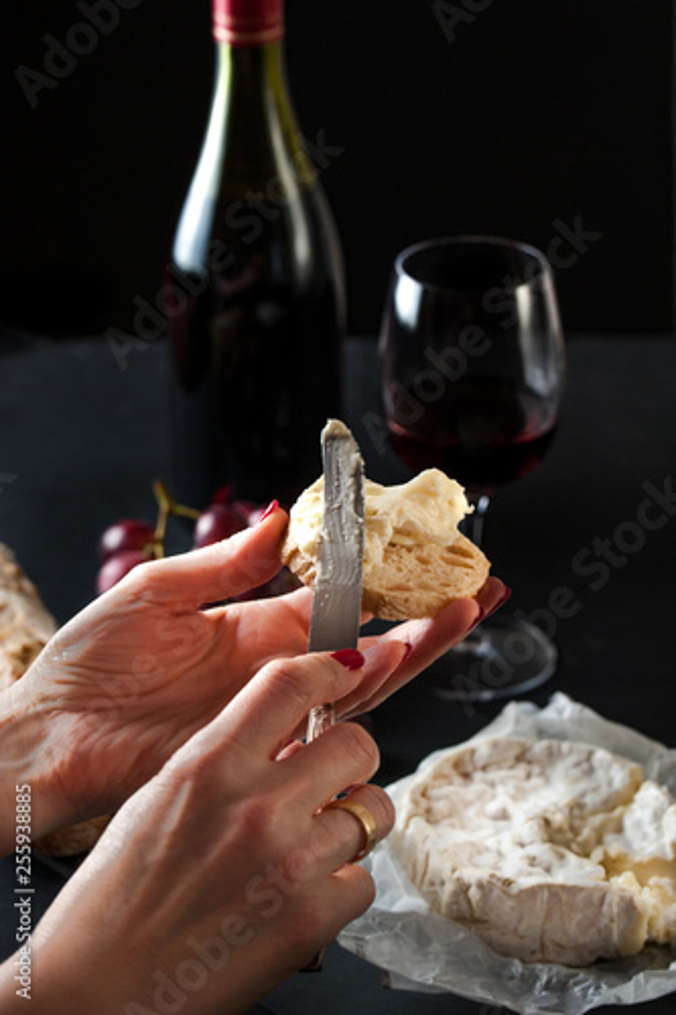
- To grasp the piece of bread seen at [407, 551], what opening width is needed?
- 7.6 centimeters
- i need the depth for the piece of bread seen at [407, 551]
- 82.8 centimeters
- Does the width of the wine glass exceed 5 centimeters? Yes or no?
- yes
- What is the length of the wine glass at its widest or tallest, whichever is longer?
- 20.3 centimeters
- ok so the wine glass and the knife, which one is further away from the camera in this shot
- the wine glass
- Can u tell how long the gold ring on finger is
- 1.9 centimeters
